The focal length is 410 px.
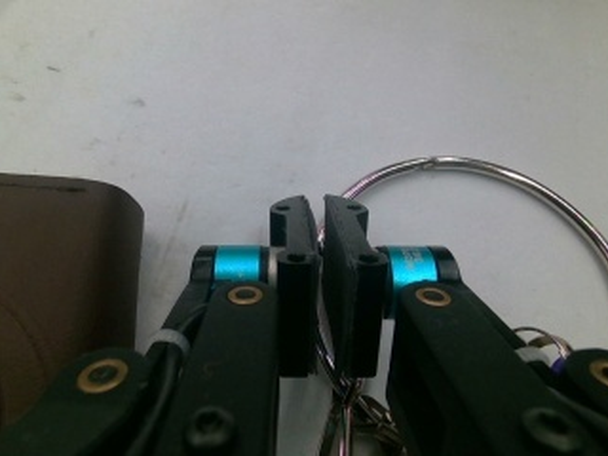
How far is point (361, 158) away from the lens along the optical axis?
0.127 metres

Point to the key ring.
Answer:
(531, 202)

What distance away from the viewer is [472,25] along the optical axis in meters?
0.156

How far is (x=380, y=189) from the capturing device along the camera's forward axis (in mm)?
124

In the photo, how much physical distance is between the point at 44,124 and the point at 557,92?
0.555ft

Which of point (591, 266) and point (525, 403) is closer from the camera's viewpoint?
point (525, 403)

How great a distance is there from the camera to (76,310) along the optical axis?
0.254 ft

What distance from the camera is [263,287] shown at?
72mm

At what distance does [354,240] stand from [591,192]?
93mm

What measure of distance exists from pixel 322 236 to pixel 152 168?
0.182ft

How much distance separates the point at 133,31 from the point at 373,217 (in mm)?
105

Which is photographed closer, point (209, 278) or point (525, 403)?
point (525, 403)

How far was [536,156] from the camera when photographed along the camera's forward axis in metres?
0.134

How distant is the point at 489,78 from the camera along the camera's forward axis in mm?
145

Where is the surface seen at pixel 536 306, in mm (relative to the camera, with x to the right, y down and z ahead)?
(62, 21, 114)

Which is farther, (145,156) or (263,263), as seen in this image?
(145,156)

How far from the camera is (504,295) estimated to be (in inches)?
4.50

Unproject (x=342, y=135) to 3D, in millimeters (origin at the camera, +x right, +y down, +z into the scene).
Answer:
(12, -29, 130)
